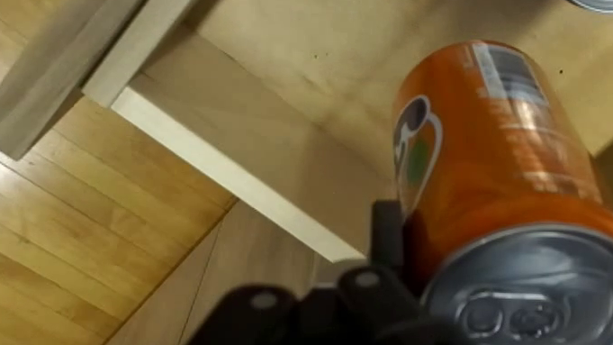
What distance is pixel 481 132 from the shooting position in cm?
16.1

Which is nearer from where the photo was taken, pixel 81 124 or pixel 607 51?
pixel 607 51

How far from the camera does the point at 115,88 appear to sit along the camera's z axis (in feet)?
0.87

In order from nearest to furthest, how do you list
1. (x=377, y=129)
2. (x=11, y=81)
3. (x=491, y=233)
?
(x=491, y=233), (x=11, y=81), (x=377, y=129)

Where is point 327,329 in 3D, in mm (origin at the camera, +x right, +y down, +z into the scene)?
(4, 28, 117)

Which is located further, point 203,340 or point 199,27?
point 199,27

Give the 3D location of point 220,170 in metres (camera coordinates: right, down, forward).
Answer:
(-0.035, -0.001, 0.282)

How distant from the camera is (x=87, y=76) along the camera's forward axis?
0.853ft

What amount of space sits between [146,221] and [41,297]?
0.29 meters

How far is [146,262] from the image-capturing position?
4.285 ft

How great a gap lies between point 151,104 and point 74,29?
0.04 metres

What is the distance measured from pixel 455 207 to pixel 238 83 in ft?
0.70

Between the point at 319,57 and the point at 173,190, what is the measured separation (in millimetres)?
912

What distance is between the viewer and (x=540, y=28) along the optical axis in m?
0.33

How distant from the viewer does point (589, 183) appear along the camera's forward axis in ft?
0.47

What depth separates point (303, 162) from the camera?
324 millimetres

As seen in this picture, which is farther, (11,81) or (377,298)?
(11,81)

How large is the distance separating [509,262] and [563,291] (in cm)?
1.5

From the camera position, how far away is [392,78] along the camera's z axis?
0.35 metres

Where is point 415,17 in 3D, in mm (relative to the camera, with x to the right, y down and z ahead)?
(56, -80, 333)

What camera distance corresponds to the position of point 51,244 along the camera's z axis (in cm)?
130.4

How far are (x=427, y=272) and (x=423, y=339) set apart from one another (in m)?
0.05

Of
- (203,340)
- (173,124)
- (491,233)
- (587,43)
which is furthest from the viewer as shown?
(587,43)
